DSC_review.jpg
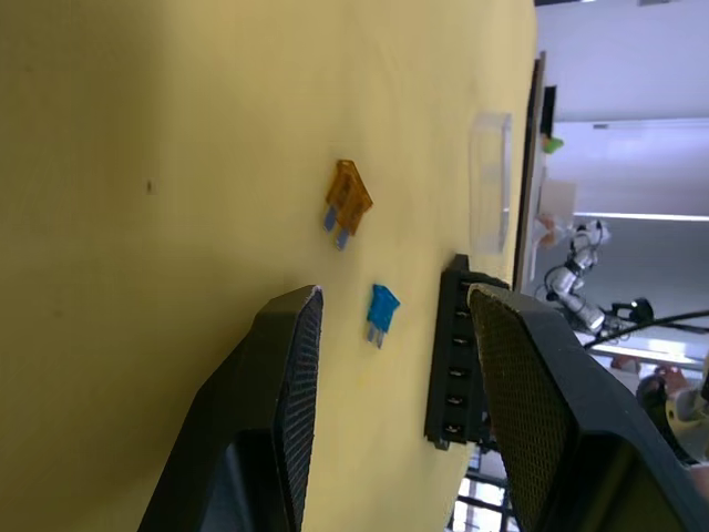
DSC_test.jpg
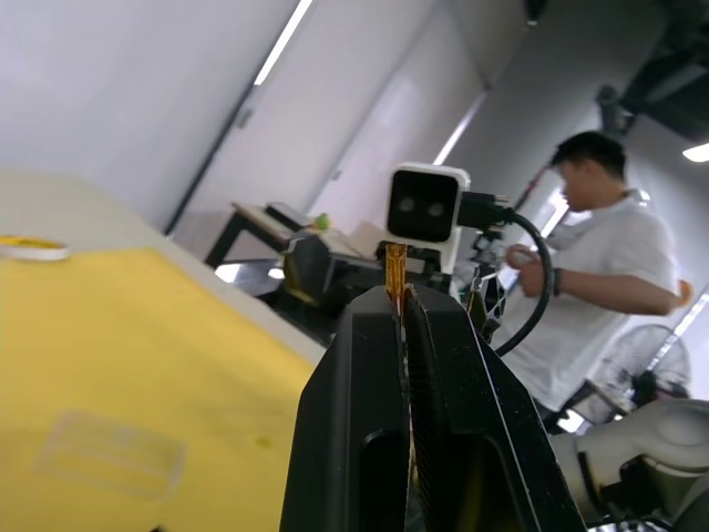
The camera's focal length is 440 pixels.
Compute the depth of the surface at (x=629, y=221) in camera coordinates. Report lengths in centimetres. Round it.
120 cm

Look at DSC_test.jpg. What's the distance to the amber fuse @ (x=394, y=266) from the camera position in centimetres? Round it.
10 cm

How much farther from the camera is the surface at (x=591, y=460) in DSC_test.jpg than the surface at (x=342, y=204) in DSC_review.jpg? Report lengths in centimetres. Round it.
21 cm

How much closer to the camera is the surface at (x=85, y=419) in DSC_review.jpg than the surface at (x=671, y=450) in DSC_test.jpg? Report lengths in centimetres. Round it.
22 cm

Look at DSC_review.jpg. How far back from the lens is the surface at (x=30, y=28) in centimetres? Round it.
5 cm

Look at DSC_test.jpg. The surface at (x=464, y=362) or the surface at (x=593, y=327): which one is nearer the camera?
the surface at (x=464, y=362)

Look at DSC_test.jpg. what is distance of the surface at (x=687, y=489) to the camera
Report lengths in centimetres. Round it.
27 cm

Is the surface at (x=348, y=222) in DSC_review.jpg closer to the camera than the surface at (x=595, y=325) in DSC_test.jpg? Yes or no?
yes

